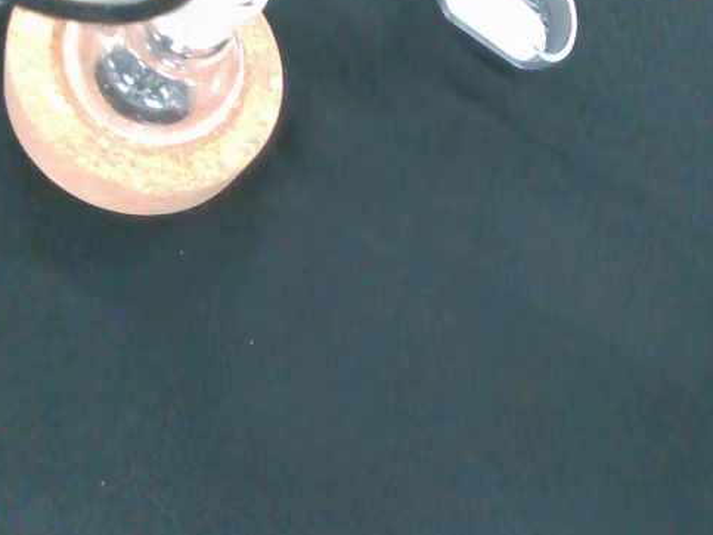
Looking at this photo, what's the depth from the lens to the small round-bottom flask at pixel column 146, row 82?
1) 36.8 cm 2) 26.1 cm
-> 2
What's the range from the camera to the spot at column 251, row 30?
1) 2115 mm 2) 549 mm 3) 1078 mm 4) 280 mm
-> 4
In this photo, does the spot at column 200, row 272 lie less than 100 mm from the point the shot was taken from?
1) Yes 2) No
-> 2
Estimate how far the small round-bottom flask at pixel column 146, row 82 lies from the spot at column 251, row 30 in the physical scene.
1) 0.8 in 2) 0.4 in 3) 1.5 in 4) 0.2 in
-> 3
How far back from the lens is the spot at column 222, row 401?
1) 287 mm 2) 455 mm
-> 1
